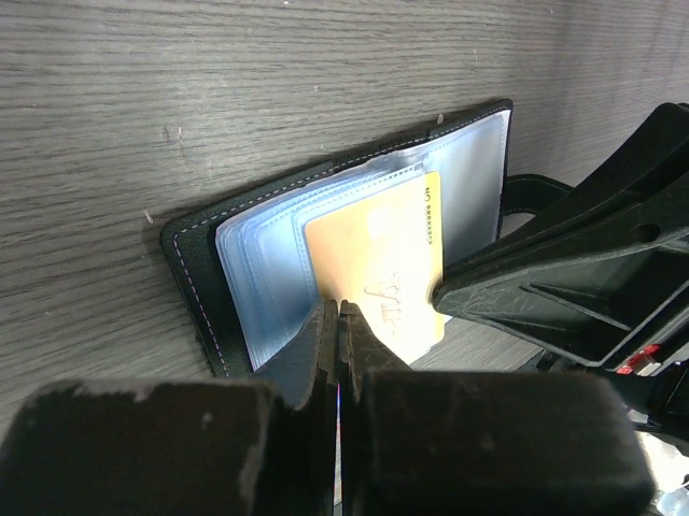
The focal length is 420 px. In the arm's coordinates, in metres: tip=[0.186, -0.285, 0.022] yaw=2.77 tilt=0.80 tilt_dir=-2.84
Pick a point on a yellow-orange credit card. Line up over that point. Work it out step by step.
Yellow-orange credit card: pixel (377, 247)
Going straight down, the gripper lands at: (316, 299)
Error right in the picture ≈ 0.019 m
Error up in the picture ≈ 0.019 m
Picture right, in the arm's axes = (cos(yaw), sin(yaw)) = (cos(2.77), sin(2.77)) = (-0.932, 0.363)
Picture up, in the arm's axes = (-sin(yaw), cos(yaw)) = (-0.363, -0.932)
Move = error right × picture right + error up × picture up = 0.019 × (-0.932, 0.363) + 0.019 × (-0.363, -0.932) = (-0.025, -0.011) m
Goal = tip + move = (0.186, -0.285) + (-0.025, -0.011) = (0.161, -0.296) m
Length of the move = √((-0.025)² + (-0.011)²) = 0.027 m
Lined up before the move (within 0.02 m)? 0.027 ≥ 0.02, so no
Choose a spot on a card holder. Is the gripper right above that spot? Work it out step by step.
Card holder: pixel (472, 220)
Going straight down, the gripper lands at: (316, 299)
Error right in the picture ≈ 0.080 m
Error up in the picture ≈ 0.017 m
Picture right, in the arm's axes = (cos(yaw), sin(yaw)) = (cos(2.77), sin(2.77)) = (-0.932, 0.363)
Picture up, in the arm's axes = (-sin(yaw), cos(yaw)) = (-0.363, -0.932)
Move = error right × picture right + error up × picture up = 0.080 × (-0.932, 0.363) + 0.017 × (-0.363, -0.932) = (-0.081, 0.013) m
Goal = tip + move = (0.186, -0.285) + (-0.081, 0.013) = (0.105, -0.272) m
Length of the move = √((-0.081)² + 0.013²) = 0.082 m
Lined up (within 0.02 m)? 0.082 ≥ 0.02, so no
